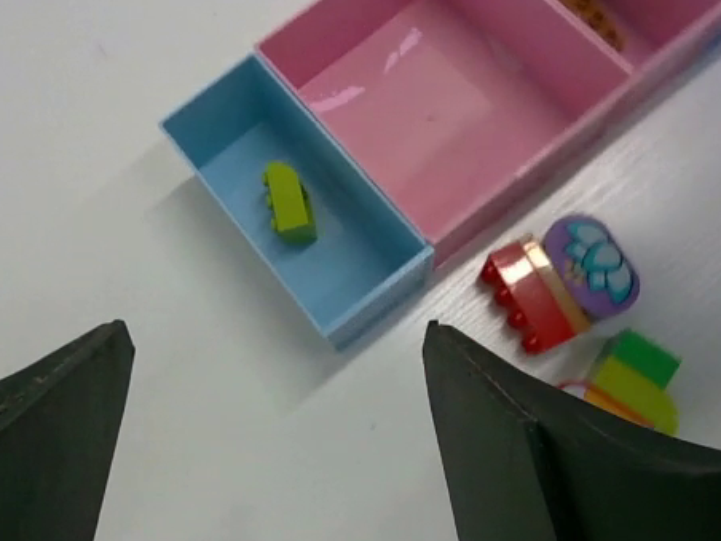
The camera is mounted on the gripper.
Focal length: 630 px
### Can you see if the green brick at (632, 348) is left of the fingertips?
No.

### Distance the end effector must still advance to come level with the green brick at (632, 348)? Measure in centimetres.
9.7

